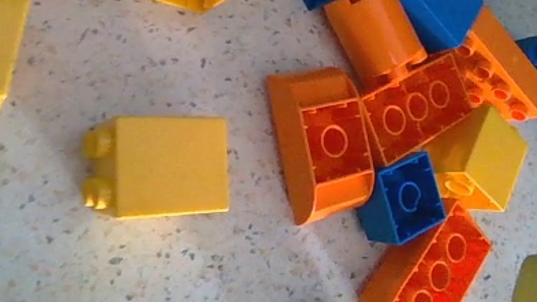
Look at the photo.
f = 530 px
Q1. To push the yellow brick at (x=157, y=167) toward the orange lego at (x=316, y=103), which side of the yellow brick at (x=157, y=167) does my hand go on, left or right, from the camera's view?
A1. left

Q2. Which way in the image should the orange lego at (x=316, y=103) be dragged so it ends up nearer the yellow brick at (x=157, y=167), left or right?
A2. left

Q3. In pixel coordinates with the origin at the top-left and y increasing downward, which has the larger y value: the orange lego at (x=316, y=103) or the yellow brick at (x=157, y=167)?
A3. the yellow brick

